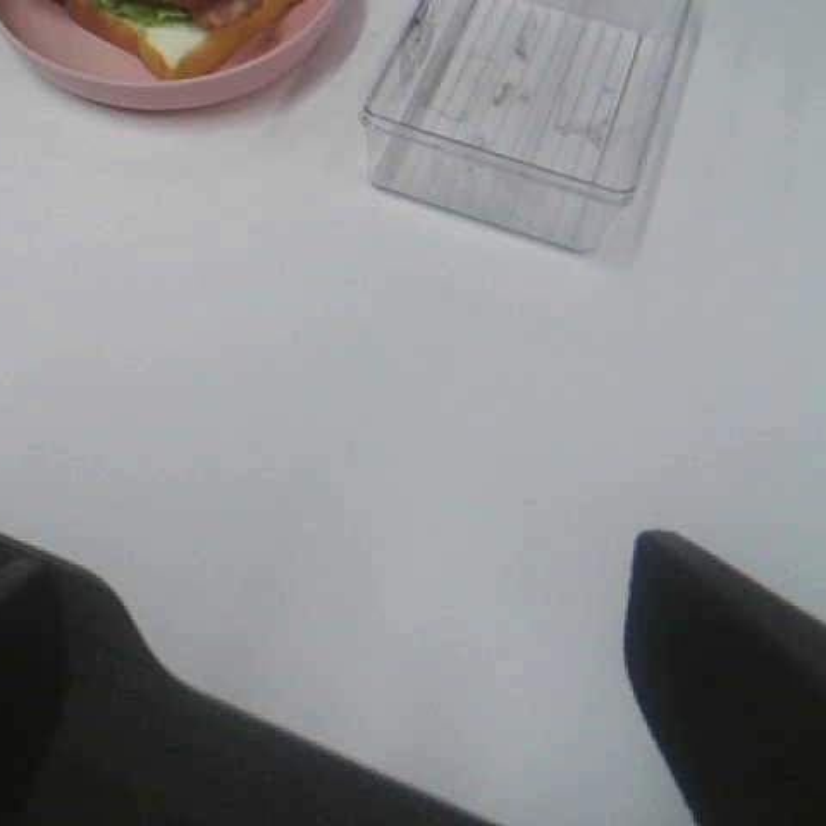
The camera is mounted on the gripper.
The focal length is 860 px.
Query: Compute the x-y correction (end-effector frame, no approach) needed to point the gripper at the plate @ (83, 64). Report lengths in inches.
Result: 5 left; 3 up
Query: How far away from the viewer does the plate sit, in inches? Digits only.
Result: 19
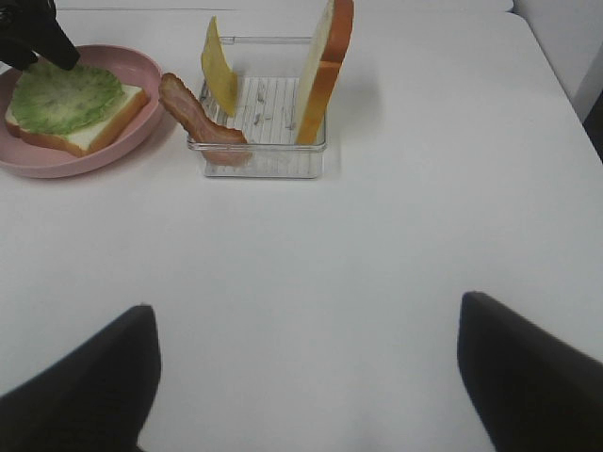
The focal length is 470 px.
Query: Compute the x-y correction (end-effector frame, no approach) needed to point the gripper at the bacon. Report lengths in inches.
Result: 4 left; 0 up
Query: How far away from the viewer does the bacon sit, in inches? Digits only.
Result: 17
